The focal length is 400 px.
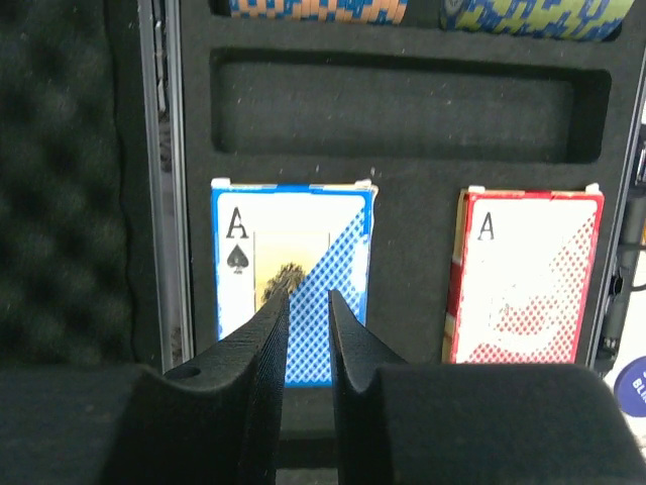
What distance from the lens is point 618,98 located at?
0.575 ft

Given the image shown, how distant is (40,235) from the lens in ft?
0.472

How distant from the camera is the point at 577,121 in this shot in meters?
0.191

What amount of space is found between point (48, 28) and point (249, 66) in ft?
0.243

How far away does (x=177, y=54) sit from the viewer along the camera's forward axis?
0.152 meters

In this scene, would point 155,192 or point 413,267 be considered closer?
point 155,192

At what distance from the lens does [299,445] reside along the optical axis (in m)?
0.216

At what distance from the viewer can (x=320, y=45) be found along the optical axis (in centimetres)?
15.6

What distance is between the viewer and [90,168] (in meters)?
0.153

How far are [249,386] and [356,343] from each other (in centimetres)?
2.7

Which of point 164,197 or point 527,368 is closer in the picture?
point 527,368

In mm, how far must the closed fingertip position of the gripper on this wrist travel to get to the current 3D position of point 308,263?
21

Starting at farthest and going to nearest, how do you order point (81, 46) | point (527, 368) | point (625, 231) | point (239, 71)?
point (625, 231), point (239, 71), point (81, 46), point (527, 368)

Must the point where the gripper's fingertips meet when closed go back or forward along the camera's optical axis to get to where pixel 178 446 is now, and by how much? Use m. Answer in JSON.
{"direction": "back", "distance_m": 0.098}

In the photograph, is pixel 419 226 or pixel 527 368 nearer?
pixel 527 368

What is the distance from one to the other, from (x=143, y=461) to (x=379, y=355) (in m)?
0.053

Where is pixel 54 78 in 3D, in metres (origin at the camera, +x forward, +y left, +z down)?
(0.141, 0.098, -0.061)

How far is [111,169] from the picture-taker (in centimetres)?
15.9

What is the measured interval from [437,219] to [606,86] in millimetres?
97

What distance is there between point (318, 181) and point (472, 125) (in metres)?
0.085

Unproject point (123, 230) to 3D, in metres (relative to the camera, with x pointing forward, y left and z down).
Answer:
(0.166, 0.085, -0.007)

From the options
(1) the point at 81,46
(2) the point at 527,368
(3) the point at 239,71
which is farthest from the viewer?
(3) the point at 239,71

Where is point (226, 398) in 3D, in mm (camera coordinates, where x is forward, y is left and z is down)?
(61, 15, 23)

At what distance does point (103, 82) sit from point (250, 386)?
137 mm

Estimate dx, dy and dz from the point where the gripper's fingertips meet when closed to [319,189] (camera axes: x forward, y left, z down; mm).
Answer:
(11, -4, -42)

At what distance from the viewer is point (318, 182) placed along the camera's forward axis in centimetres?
16.8

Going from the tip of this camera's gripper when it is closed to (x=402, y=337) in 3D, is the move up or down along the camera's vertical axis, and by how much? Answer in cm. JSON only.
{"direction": "down", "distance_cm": 2.4}
